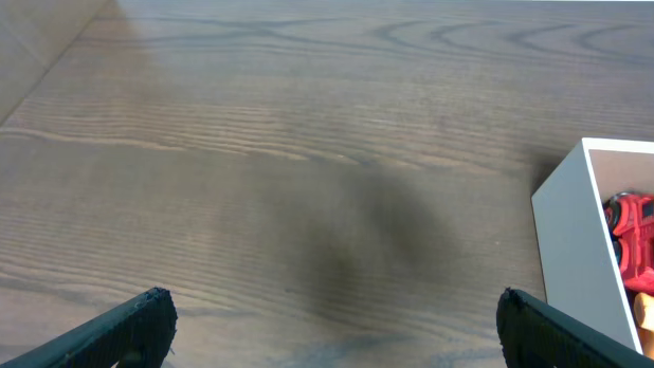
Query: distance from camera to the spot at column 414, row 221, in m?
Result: Approximately 0.360 m
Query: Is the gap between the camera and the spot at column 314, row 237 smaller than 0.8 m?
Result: Yes
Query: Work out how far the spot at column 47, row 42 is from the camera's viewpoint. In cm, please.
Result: Approximately 54.7 cm
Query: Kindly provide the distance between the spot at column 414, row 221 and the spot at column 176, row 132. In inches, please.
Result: Approximately 12.7 in
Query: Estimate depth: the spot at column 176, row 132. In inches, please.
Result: Approximately 17.9 in
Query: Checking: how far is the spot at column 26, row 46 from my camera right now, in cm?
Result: Approximately 51.8 cm
